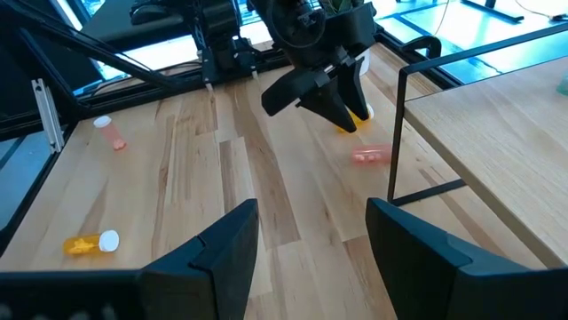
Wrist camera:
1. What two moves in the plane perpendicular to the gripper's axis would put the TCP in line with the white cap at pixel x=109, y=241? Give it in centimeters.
Move 24.2 cm left and 17.0 cm down.
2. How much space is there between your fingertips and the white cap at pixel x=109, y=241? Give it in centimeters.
Close to 36.2 cm.
